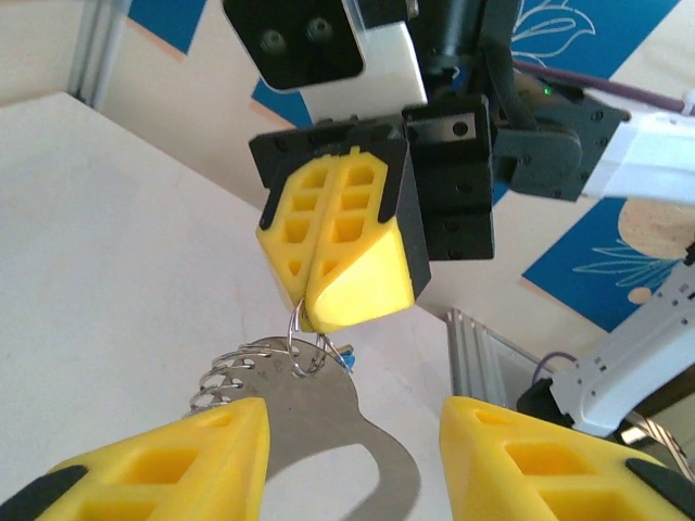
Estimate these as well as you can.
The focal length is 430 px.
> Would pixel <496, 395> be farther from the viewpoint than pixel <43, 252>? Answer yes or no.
yes
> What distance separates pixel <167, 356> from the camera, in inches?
about 16.2 in
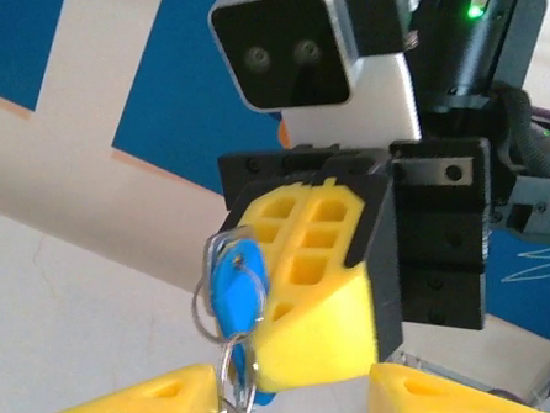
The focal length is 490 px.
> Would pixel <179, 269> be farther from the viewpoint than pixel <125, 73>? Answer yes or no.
yes
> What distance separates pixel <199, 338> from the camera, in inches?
about 24.3 in
